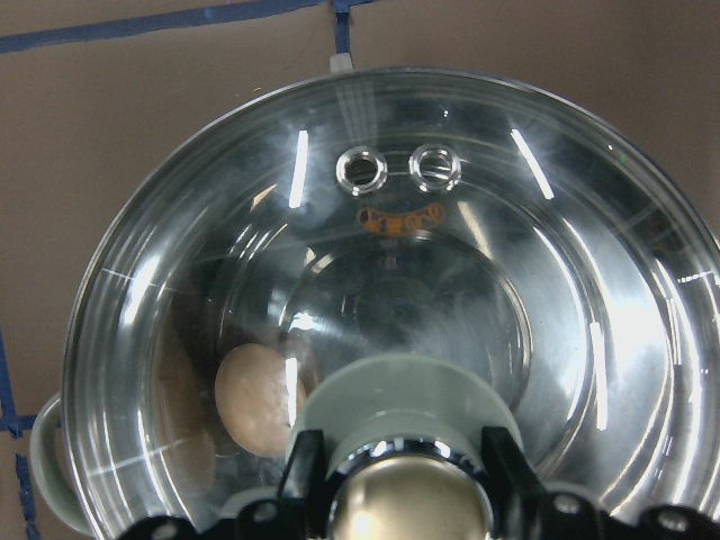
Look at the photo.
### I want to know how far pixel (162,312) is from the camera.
About 0.203 m.

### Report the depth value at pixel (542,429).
About 0.235 m.

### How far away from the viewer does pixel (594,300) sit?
About 0.211 m.

